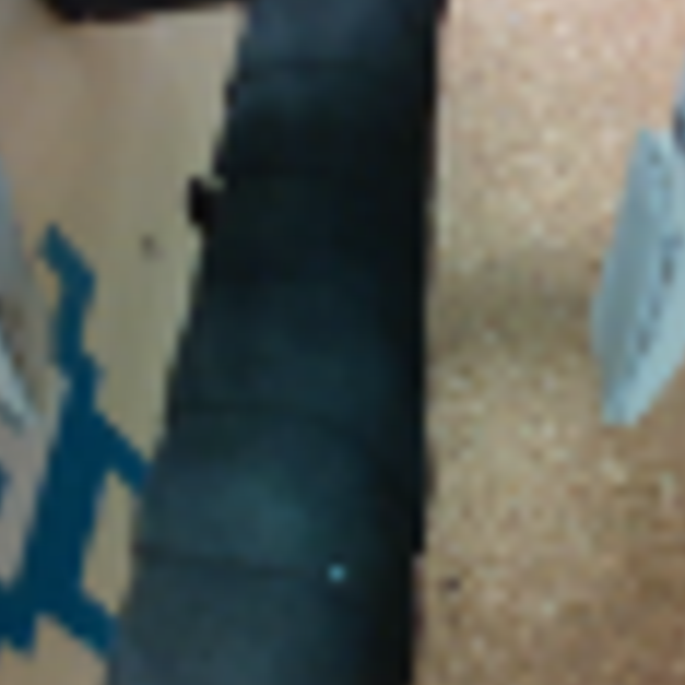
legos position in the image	Not in frame
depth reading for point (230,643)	114 mm
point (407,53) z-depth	153 mm
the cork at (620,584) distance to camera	262 mm
